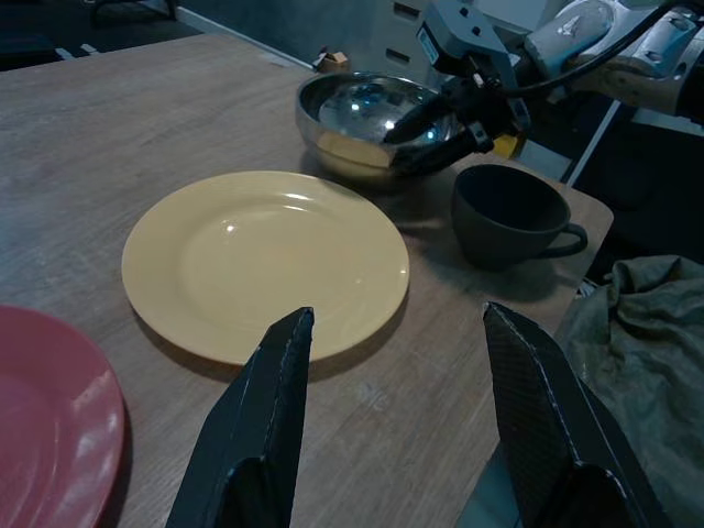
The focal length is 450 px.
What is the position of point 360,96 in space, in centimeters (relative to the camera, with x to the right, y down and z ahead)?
(0.4, -19.1, 50.2)

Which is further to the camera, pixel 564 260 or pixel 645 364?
pixel 645 364

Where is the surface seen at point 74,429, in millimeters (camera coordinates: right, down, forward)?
(-142, 83, 223)

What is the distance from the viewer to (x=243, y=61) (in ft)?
2.152

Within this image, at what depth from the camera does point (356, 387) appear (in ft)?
0.923

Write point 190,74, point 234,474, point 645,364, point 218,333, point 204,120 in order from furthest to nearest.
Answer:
point 645,364 > point 190,74 > point 204,120 > point 218,333 > point 234,474

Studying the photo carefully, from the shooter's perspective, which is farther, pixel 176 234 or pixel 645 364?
pixel 645 364

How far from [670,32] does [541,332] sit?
0.308m

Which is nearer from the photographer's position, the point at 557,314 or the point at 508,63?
the point at 508,63

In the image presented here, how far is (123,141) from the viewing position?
0.448m

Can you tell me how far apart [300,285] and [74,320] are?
149mm

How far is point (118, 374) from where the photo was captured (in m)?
0.260

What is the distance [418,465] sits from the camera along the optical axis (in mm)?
253

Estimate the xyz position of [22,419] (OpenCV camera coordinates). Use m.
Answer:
(-0.169, 0.078, 0.224)

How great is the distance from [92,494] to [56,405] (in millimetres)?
57

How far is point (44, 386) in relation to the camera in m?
0.236

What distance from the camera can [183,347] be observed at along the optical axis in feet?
0.876

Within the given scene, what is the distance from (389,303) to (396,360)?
0.046 m

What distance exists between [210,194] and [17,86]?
305 millimetres

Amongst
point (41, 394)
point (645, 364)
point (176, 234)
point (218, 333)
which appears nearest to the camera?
point (41, 394)

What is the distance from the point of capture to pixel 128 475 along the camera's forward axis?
222mm

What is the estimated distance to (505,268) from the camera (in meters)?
0.392

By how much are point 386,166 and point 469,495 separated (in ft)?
0.876
